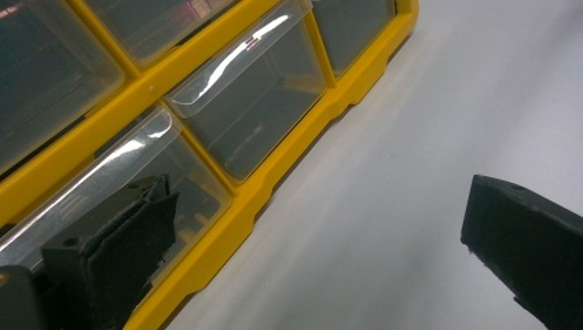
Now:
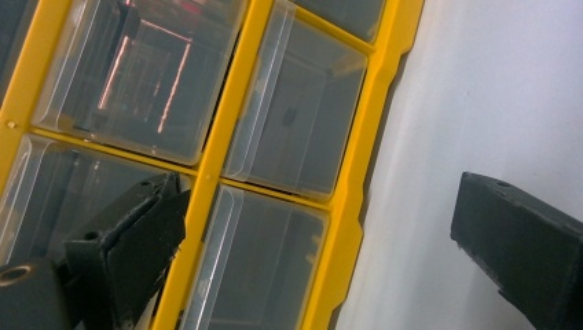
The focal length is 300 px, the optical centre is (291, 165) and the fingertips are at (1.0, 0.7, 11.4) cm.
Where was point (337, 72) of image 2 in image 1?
[289, 85]
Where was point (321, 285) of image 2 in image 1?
[189, 265]
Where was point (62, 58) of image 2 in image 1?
out of view
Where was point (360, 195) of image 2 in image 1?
[268, 195]
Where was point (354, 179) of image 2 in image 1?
[270, 177]
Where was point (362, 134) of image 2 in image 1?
[294, 144]
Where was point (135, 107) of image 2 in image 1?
out of view
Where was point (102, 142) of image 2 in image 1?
out of view
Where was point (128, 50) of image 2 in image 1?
out of view
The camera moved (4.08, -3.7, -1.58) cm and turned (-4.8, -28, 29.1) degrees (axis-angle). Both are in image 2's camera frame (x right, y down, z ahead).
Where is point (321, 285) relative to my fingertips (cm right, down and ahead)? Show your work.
Match in image 1: (189, 265)
Lens distortion: small
Corrected for the turn = (189, 265) rotated by (4.8, 28, -29.1) degrees = (388, 237)
Shift in x = 388 - 321 = 67 px
Pixels from centre = 388 - 291 = 97 px
Depth = (focal length * move right - pixels from centre * move ahead) / shift = (300 * 4.08 - 97 * (-1.58)) / 67 = (1224 - (-153.26)) / 67 = 1377.26 / 67 = 20.6 cm
Right of the camera = (x - centre x) * depth / focal length = (321 - 291) * 20.6 / 300 = 2.1 cm
Down from the camera = (y - centre y) * depth / focal length = (285 - 165) * 20.6 / 300 = 8.2 cm
Offset = (right, down, depth) - fingertips = (2.1, 8.2, 20.6) - (1.0, 0.7, 11.4) = (1.1, 7.5, 9.2) cm
Between the fingers? no
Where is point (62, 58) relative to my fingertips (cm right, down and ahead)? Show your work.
Match in image 1: out of view, so can't triangulate
Depth ≈ 14.5 cm
Right of the camera = (x - centre x) * depth / focal length = (62 - 291) * 14.5 / 300 = -11.1 cm
Down from the camera = (y - centre y) * depth / focal length = (58 - 165) * 14.5 / 300 = -5.2 cm
Offset = (right, down, depth) - fingertips = (-11.1, -5.2, 14.5) - (1.0, 0.7, 11.4) = (-12.1, -5.9, 3.1) cm
Between the fingers? no
